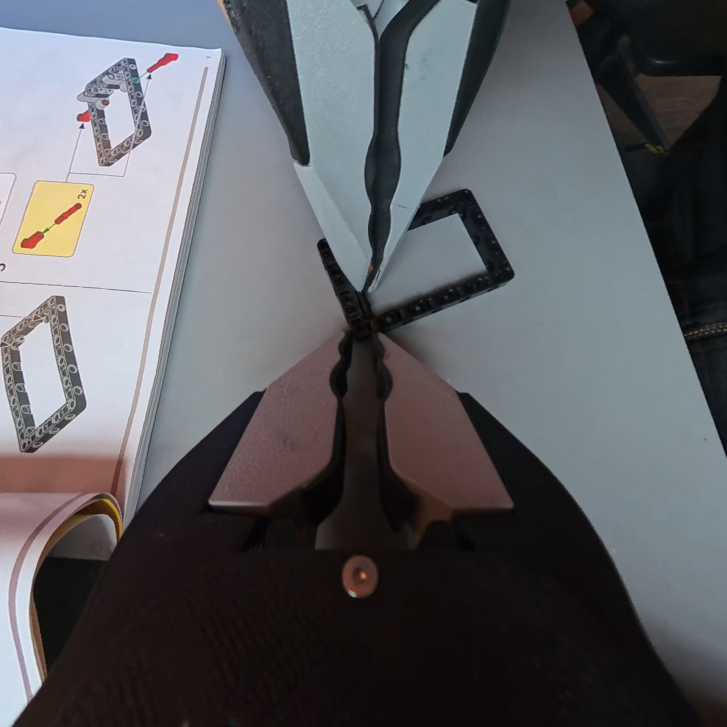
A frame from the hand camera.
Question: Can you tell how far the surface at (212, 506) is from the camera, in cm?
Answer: 6.4 cm.

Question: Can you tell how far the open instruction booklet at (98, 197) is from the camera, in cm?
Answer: 16.0 cm.

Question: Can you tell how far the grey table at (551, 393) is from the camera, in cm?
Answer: 15.3 cm.

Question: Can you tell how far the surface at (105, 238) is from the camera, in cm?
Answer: 15.5 cm.

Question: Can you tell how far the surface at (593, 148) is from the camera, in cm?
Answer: 18.0 cm.

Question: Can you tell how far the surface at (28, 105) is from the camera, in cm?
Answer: 16.8 cm.

